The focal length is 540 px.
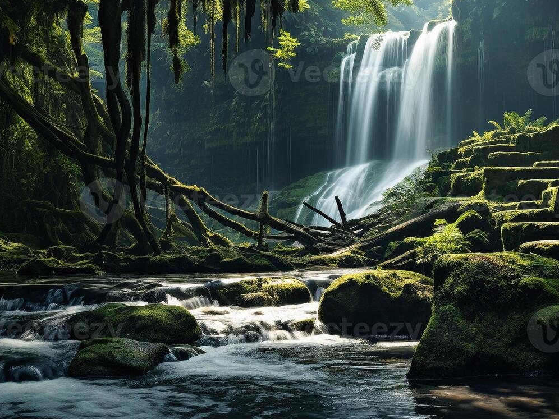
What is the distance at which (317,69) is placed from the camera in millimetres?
35766

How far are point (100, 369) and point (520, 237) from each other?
6000 mm

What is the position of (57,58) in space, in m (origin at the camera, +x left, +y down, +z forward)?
(6.86, -4.75, 18.43)

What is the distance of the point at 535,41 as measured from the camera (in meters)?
27.5

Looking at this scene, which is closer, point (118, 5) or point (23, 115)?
point (118, 5)

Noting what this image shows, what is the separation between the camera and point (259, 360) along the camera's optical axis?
21.8 feet

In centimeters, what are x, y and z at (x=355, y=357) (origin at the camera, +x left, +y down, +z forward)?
(-93, 179, 652)

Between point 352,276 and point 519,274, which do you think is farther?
point 352,276

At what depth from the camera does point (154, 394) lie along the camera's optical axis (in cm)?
524

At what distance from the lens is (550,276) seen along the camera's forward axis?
210 inches

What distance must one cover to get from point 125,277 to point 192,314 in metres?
4.33

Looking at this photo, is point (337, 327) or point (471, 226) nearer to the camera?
point (337, 327)

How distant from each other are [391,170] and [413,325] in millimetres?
22425

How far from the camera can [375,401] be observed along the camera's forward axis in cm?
455

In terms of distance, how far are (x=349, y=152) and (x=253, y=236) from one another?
60.5 feet

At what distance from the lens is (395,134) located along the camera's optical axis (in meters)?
31.3

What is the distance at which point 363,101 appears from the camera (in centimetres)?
3244

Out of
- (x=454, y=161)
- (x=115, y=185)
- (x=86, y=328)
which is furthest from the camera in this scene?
(x=454, y=161)

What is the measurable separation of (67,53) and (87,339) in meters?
14.6

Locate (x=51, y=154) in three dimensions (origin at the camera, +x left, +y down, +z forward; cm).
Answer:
(647, -158, 1692)

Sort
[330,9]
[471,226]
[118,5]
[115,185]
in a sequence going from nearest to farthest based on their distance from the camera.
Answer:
[118,5] → [471,226] → [115,185] → [330,9]

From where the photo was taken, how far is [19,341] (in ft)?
25.5

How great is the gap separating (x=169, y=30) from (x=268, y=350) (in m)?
6.27
